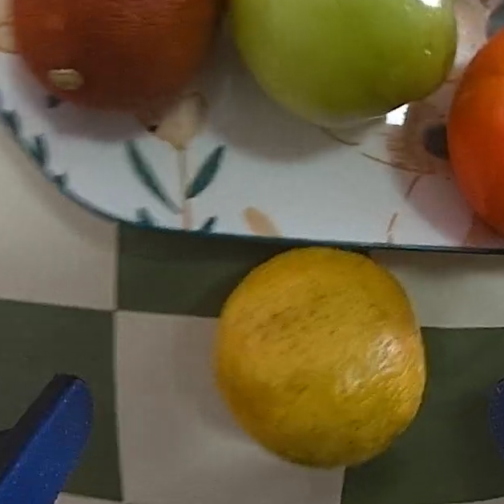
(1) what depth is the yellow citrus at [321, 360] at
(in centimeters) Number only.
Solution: 10.2
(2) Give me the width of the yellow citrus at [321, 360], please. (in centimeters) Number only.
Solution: 4.9
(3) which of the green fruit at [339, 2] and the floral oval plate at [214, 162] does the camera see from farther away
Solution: floral oval plate
